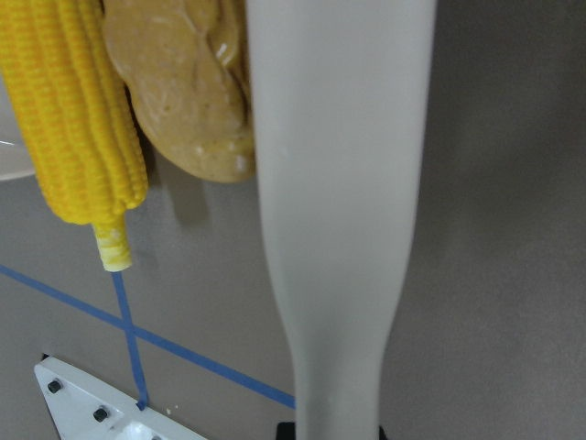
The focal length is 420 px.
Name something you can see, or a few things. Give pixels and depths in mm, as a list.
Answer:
- corn [83,120]: 181 mm

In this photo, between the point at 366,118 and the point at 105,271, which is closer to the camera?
the point at 366,118

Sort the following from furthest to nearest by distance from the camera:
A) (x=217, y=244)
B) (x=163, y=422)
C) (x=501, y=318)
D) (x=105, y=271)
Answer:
(x=163, y=422) → (x=105, y=271) → (x=217, y=244) → (x=501, y=318)

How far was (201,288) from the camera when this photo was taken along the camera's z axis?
245 mm

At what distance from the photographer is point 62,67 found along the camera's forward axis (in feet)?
0.56

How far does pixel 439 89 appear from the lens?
14.1 cm

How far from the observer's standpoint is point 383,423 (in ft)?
0.71

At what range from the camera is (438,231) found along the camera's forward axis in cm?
16.1

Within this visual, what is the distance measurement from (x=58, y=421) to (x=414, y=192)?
0.45m

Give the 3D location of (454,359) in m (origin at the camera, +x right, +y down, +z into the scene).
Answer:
(0.068, 0.060, 0.181)

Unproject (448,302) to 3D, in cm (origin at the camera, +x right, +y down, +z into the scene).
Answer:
(6.2, 3.4, 17.1)

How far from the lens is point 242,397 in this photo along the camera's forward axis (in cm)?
26.9

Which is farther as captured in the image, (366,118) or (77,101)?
(77,101)

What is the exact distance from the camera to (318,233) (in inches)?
3.85

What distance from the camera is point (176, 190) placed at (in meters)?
0.22

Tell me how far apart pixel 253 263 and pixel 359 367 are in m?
0.11

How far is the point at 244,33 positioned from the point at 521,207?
0.11 meters

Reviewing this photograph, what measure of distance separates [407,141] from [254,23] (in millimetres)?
42
